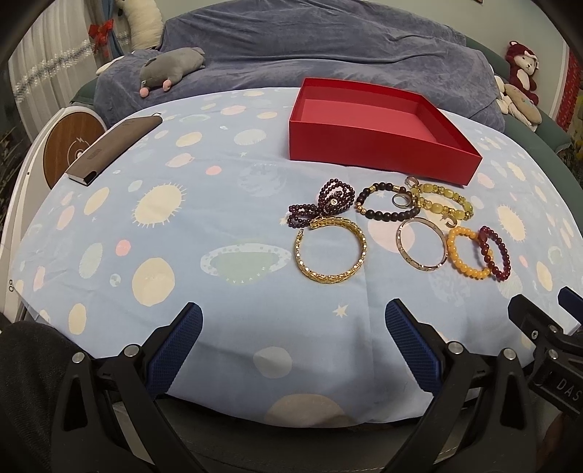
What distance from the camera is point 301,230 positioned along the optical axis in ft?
0.62

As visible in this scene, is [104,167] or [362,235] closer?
[362,235]

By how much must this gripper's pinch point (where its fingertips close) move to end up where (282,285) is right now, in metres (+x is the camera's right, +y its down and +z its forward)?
(-0.007, 0.001, 0.033)

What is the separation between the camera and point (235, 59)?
99.4cm

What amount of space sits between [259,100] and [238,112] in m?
0.07

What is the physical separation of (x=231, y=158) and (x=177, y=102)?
0.39 meters

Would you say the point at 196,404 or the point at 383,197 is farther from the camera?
the point at 383,197

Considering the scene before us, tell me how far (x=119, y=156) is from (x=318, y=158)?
1.190 ft

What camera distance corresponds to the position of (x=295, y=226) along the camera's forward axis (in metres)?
0.20

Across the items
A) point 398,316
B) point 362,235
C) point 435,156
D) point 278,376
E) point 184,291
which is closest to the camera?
point 398,316

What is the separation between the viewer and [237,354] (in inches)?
5.16

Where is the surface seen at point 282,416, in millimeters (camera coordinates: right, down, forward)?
(-6, 112, 106)

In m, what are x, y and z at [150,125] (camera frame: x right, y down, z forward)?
(-0.288, -0.225, 0.348)

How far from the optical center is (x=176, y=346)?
0.262 ft

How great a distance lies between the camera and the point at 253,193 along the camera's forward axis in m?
0.22

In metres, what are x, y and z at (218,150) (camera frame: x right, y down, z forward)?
(-0.100, -0.116, 0.275)

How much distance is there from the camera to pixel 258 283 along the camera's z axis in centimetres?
16.5

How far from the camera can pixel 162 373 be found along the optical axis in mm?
64

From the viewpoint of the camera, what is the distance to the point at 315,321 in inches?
5.71

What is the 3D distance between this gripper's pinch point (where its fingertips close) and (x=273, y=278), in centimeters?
3.9

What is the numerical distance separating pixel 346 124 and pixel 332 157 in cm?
12.4

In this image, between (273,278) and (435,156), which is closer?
(273,278)

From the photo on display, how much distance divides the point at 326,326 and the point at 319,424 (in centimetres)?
7.0

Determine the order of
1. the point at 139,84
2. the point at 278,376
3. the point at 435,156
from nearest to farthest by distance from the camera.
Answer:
the point at 278,376, the point at 435,156, the point at 139,84

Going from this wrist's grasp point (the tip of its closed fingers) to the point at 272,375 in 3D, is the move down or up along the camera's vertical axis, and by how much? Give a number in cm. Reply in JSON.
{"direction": "down", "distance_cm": 5.4}

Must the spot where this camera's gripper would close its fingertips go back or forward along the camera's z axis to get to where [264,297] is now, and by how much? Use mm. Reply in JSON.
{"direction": "forward", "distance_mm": 27}

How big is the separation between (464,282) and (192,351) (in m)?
0.23
